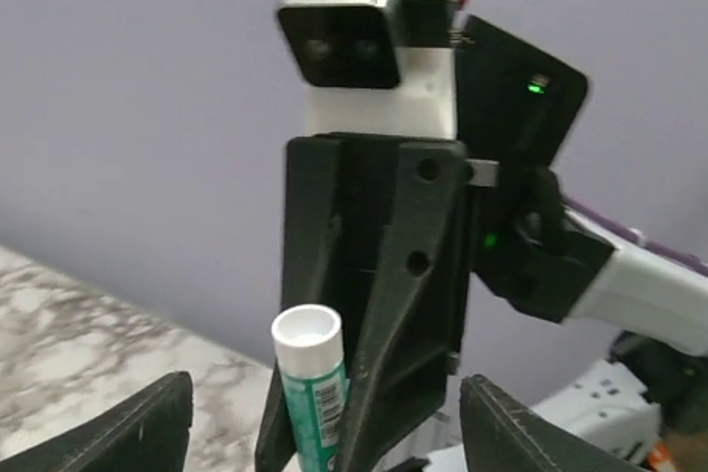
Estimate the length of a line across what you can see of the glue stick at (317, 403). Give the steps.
True size ≈ 1.7 cm
Edge pixels: (288, 406), (344, 401)
Size in the image = sqrt((344 - 288)^2 + (406 - 401)^2) = 56 px
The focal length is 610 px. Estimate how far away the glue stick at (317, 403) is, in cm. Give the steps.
Distance = focal length * true size / size in the image = 610 * 1.7 / 56 = 18.5 cm
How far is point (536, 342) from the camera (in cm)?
77.0
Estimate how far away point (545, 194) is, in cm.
30.6
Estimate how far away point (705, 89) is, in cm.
59.4
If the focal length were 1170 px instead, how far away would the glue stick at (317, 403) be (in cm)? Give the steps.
Distance = focal length * true size / size in the image = 1170 * 1.7 / 56 = 35.5 cm
